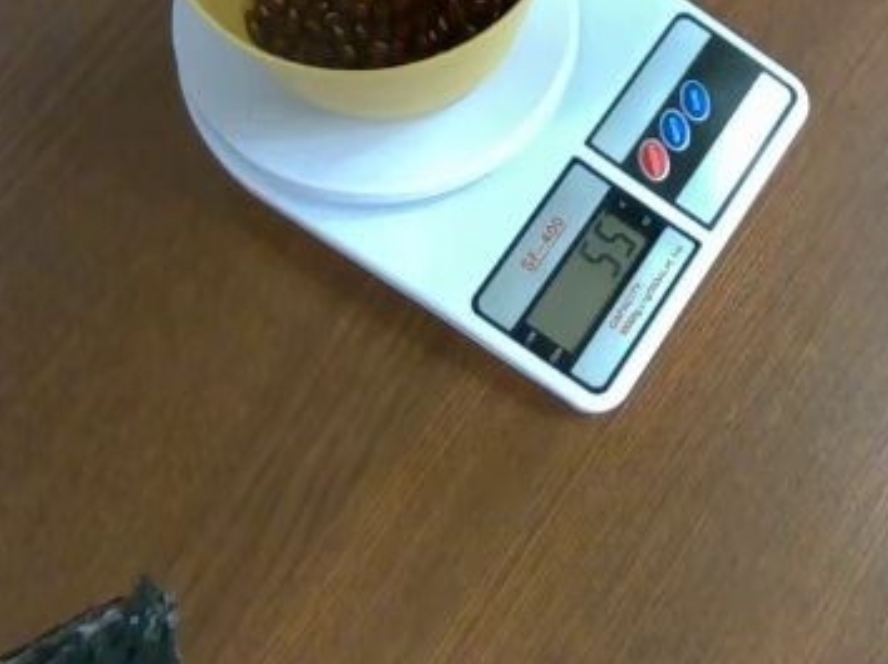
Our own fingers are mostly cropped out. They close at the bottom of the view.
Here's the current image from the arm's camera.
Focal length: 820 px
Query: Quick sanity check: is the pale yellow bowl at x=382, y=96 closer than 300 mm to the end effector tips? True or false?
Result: True.
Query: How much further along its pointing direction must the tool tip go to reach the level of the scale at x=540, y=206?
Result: 8.4 in.
